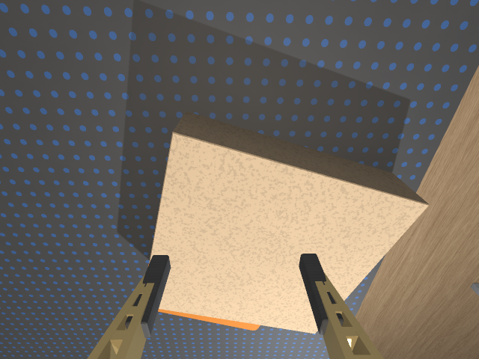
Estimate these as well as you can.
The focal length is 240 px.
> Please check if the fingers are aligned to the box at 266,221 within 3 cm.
No
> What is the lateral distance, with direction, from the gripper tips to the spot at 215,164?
1.6 cm left
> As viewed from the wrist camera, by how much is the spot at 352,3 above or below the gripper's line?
13.7 cm up
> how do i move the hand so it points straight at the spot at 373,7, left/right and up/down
11.1 cm right / 13.4 cm up
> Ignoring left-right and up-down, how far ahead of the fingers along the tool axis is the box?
8.1 cm
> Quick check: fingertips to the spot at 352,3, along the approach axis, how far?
13.2 cm
